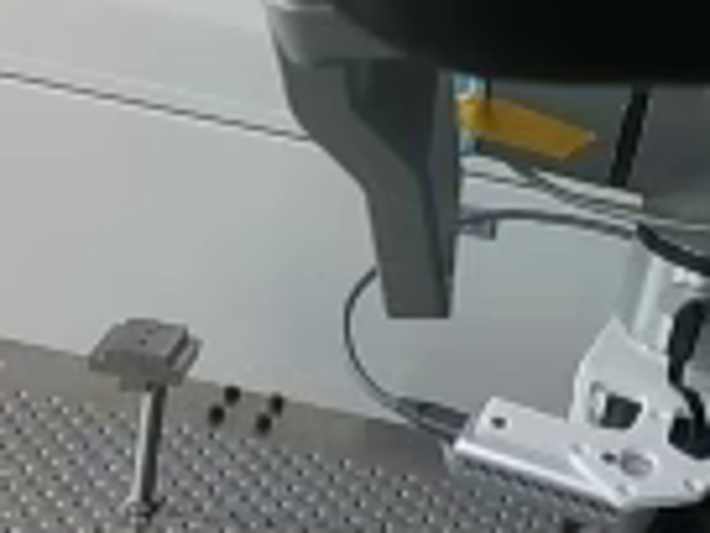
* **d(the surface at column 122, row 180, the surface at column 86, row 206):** 0.045 metres.
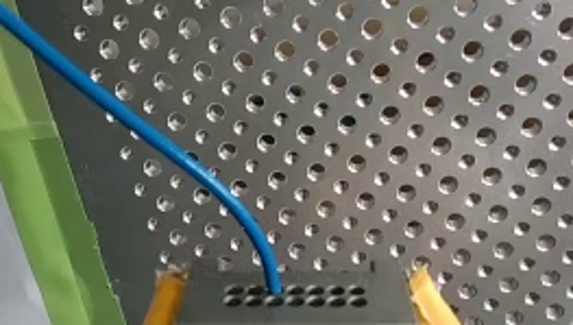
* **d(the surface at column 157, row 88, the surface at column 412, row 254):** 0.151 metres.
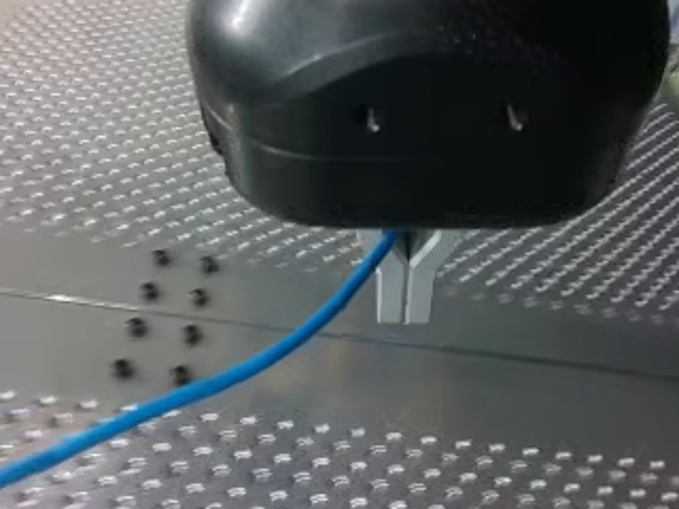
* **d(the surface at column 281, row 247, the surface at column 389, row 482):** 0.185 metres.
